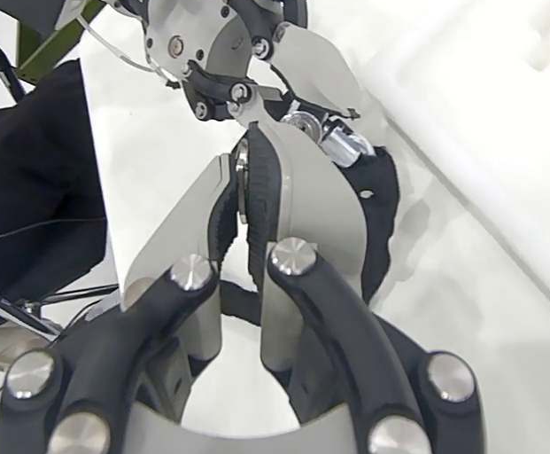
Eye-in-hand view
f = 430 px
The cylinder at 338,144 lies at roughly 0.20 metres from the camera.
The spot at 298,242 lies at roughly 0.09 metres from the camera.
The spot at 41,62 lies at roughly 0.90 metres from the camera.
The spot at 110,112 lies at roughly 0.49 metres from the camera.
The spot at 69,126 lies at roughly 0.55 metres from the camera.
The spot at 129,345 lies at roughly 0.08 metres from the camera.
